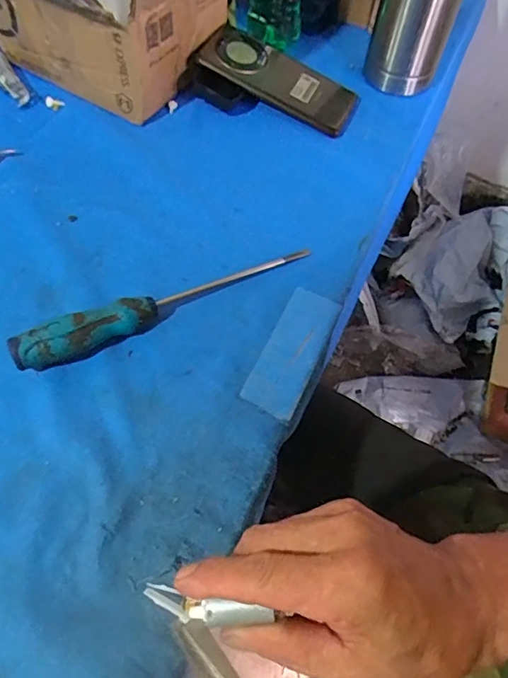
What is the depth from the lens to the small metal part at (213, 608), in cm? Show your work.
Edges: (143, 592), (276, 620)
Real span across the view ≈ 6.5 cm
Span in pixels = sqrt((276 - 143)^2 + (620 - 592)^2) = 136 px
Focal length ≈ 520 px
Distance from the camera = focal length * real span / span in pixels = 520 * 6.5 / 136 = 24.9 cm
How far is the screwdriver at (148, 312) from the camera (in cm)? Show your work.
Edges: (9, 353), (309, 255)
Real span across the view ≈ 24.6 cm
Span in pixels = sqrt((309 - 9)^2 + (353 - 255)^2) = 316 px
Distance from the camera = focal length * real span / span in pixels = 520 * 24.6 / 316 = 40.5 cm
